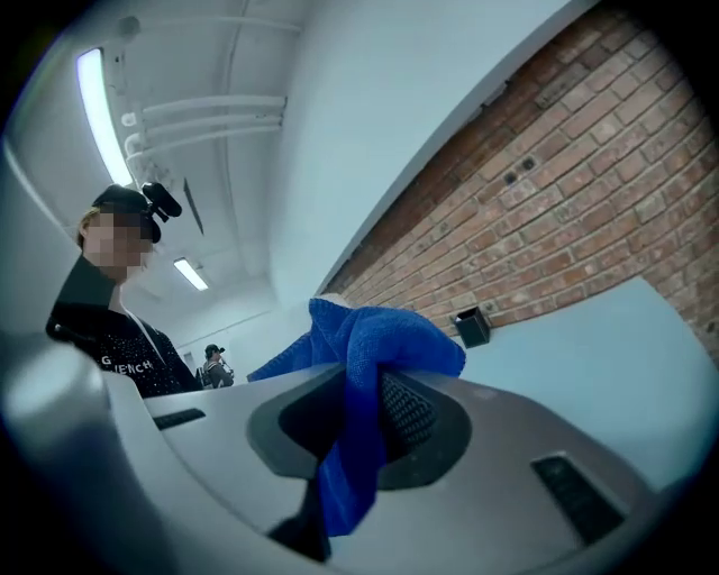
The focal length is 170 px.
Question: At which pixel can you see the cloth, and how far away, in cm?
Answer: (361, 370), 9.0 centimeters

